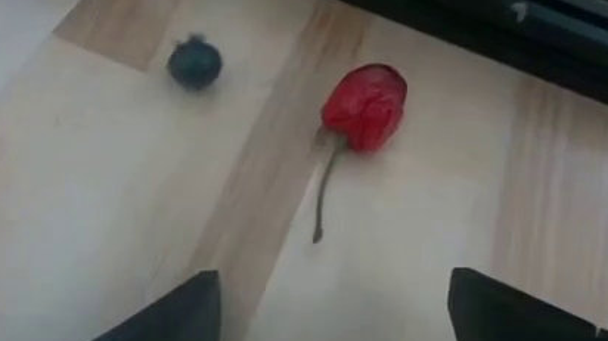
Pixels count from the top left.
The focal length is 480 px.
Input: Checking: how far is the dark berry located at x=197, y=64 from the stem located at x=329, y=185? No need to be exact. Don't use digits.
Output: Forty-nine millimetres.
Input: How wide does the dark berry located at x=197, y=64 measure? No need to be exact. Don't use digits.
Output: Fourteen millimetres.
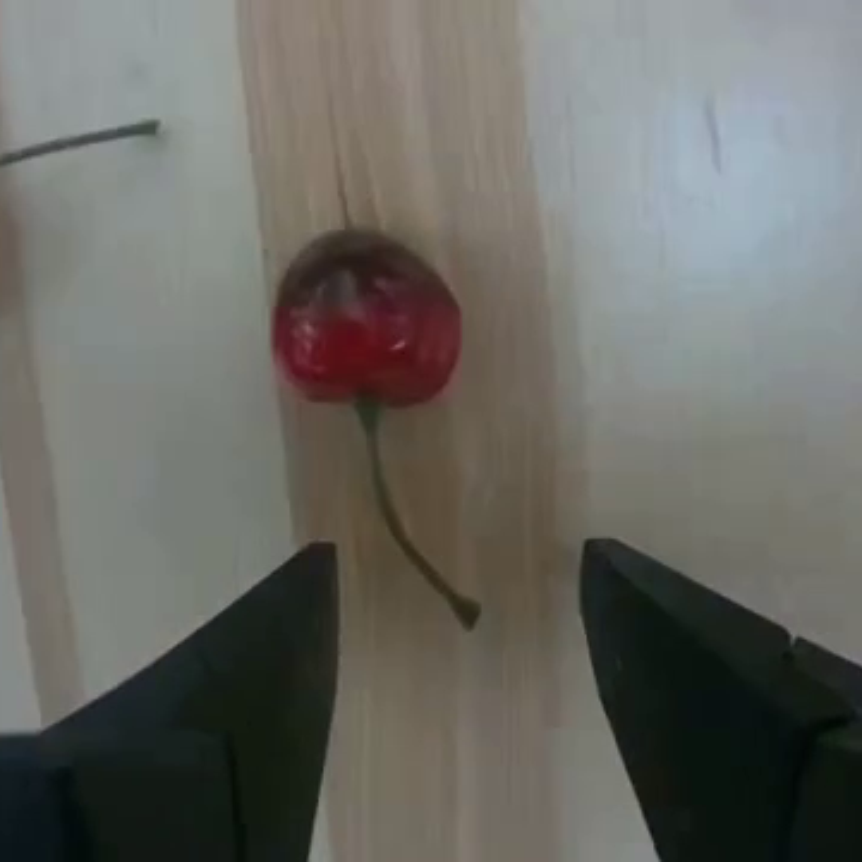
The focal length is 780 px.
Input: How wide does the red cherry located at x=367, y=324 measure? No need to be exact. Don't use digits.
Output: Twenty-five millimetres.
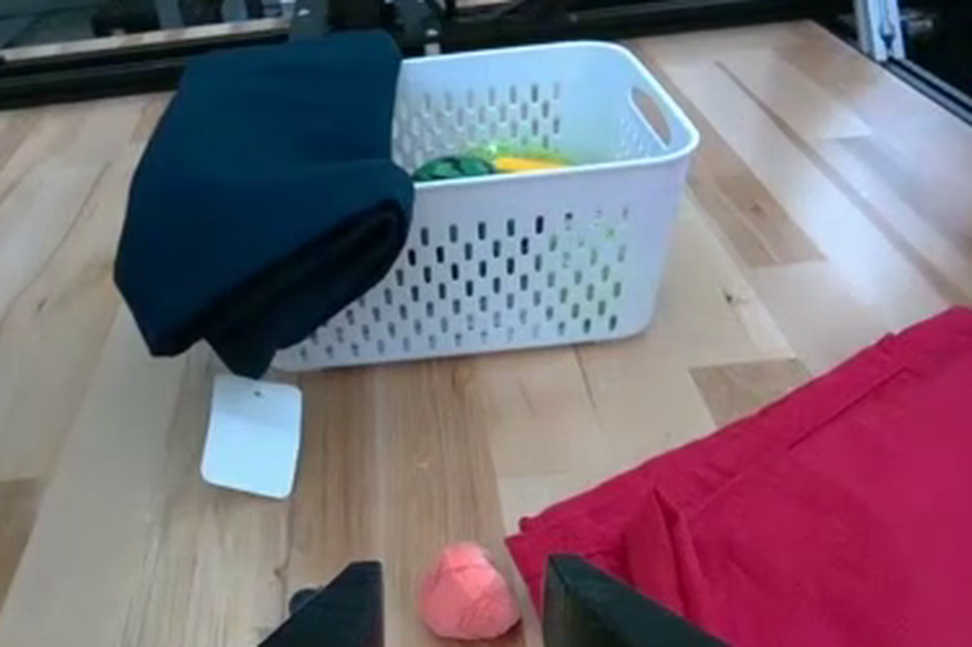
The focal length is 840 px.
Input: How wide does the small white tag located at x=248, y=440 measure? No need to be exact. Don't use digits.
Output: Thirty-six millimetres.
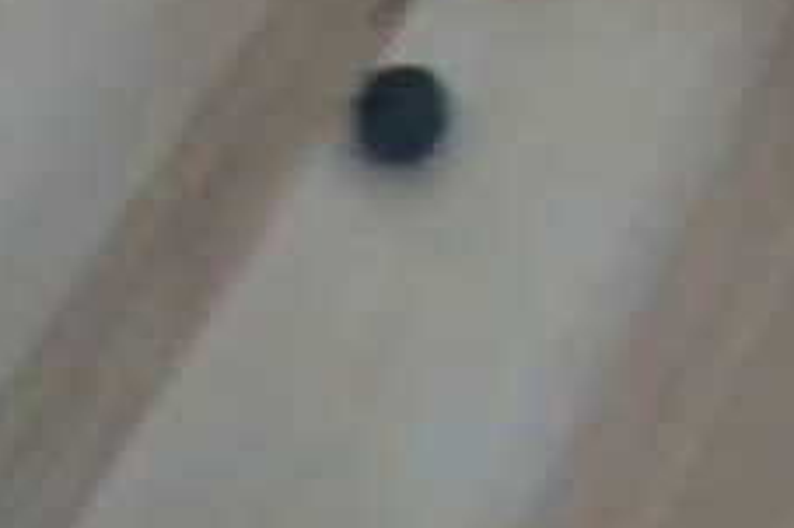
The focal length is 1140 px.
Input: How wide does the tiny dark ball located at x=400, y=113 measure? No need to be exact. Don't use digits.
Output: Fifteen millimetres.
